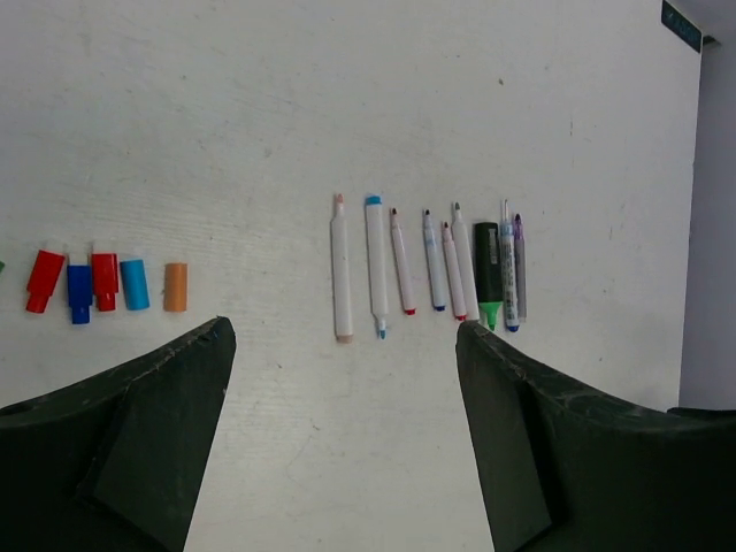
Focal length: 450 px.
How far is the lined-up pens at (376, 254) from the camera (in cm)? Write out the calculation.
Physical span ≈ 11.4 cm
Edge pixels: (373, 194), (381, 338)
Apparent span = √((381 − 373)² + (338 − 194)²) = 144 px
Depth = focal length × physical span / apparent span = 450 × 11.4 / 144 = 35.6 cm
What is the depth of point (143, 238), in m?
0.279
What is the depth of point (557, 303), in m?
0.479
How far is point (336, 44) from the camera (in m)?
0.344
